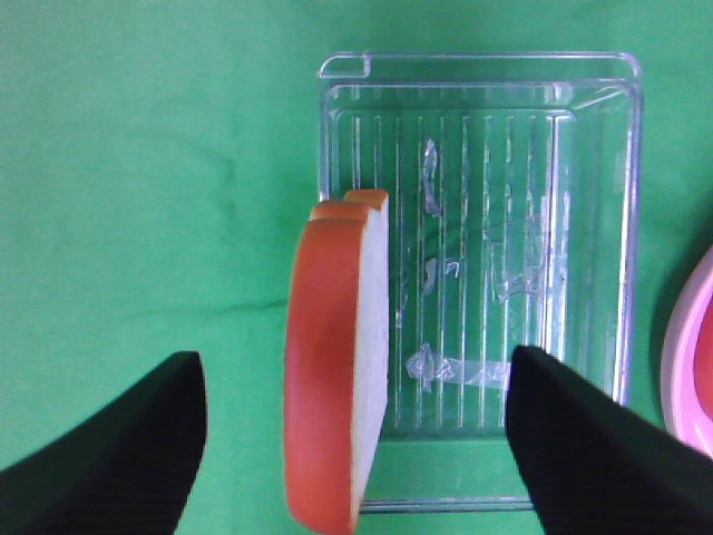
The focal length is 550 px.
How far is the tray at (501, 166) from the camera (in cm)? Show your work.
Real size ≈ 21.2 cm
Edges: (480, 55), (480, 509)
Size in pixels = 509 - 55 = 454 px
Depth = focal length · real size / size in pixels = 550 · 21.2 / 454 = 25.7 cm
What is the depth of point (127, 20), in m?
0.262
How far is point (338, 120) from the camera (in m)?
0.271
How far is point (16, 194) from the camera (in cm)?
26.8
